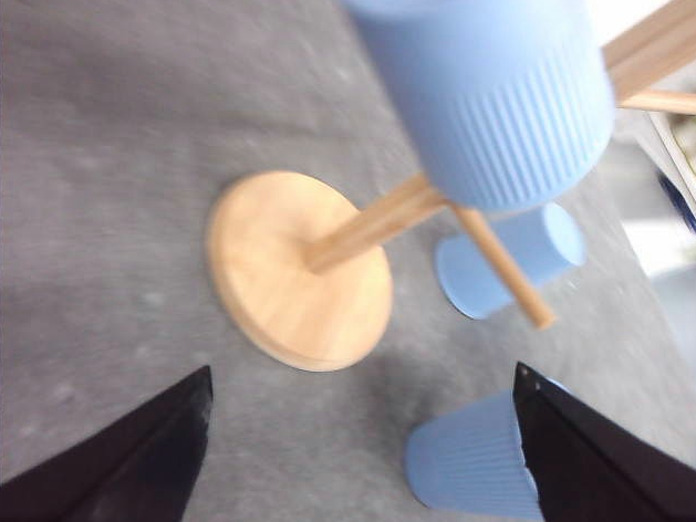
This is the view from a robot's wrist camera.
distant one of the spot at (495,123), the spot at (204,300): the spot at (204,300)
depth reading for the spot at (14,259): 26 centimeters
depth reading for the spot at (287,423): 32 centimeters
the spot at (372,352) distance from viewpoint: 39 centimeters
